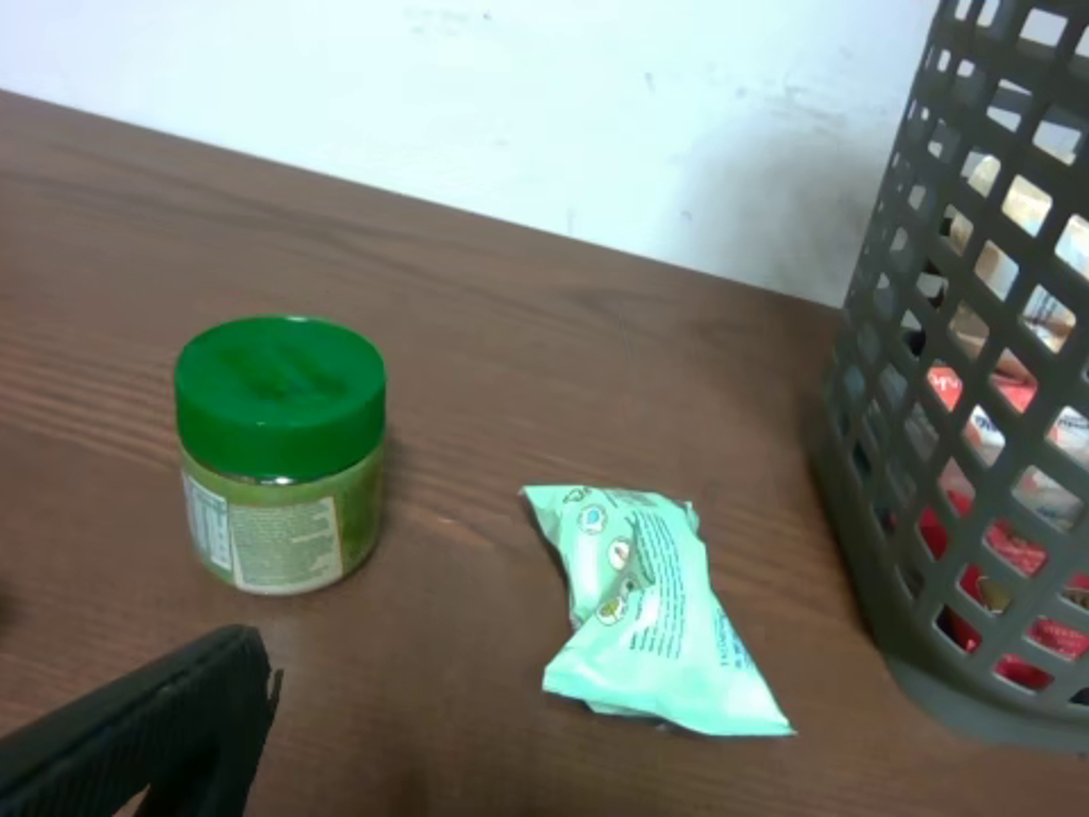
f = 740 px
In the photo, is the green-lidded jar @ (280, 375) further right or further left than the mint-green packet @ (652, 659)?
a) left
b) right
Answer: a
Image question: is the green-lidded jar up or down from the mint-green packet?
a) down
b) up
Answer: b
